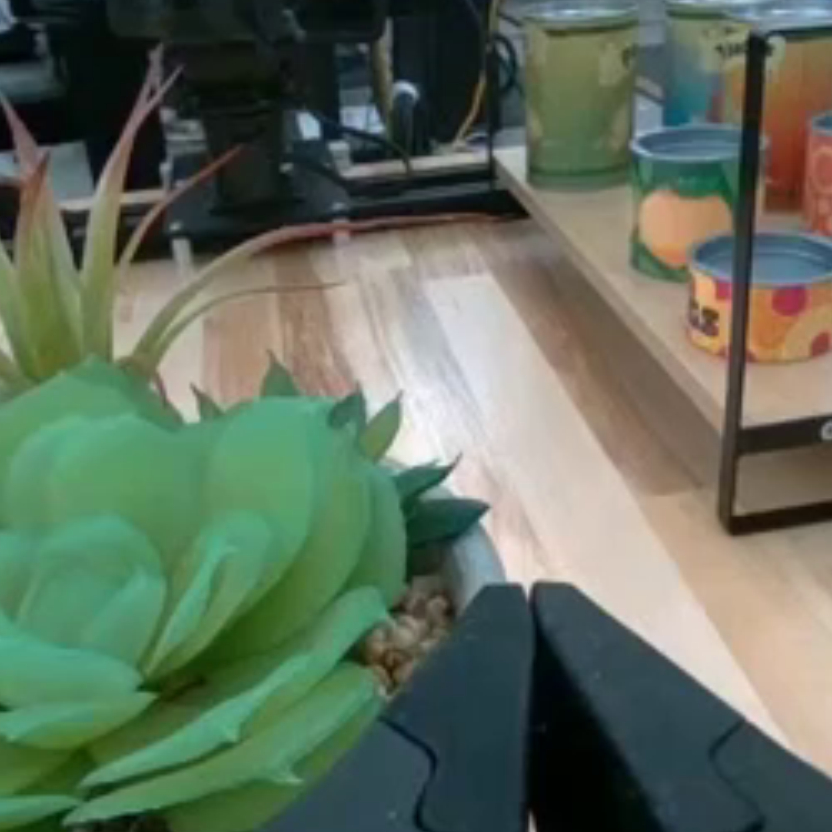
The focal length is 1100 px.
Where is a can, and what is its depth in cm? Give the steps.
Position in the image: (580, 74)
Opposite edges: (527, 94), (633, 94)
Size in pixels = 633 − 527 = 106 px
Physical size ≈ 6.2 cm
Distance from the camera = focal length × physical size ÷ size in pixels = 1100 × 6.2 ÷ 106 = 64.3 cm
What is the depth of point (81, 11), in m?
0.537
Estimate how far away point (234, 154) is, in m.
0.693
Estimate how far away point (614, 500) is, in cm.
42.5
